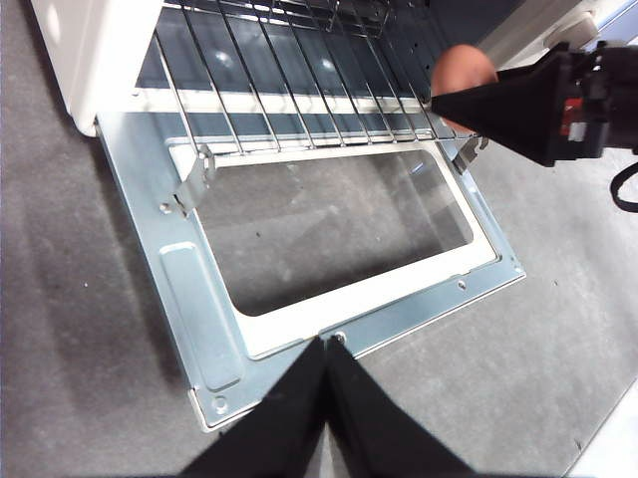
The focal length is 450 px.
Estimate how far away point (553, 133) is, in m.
0.271
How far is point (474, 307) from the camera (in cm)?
39.4
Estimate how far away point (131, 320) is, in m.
0.235
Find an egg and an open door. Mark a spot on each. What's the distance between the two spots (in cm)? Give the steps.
Egg: pixel (461, 71), depth ≈ 31.8 cm
Open door: pixel (200, 300), depth ≈ 22.2 cm
Difference across the image ≈ 21.5 cm
Depth difference = 31.8 - 22.2 = 9.6 cm
Straight-line distance = √(difference across the image² + depth difference²) = √(21.5² + 9.6²) = 23.5 cm
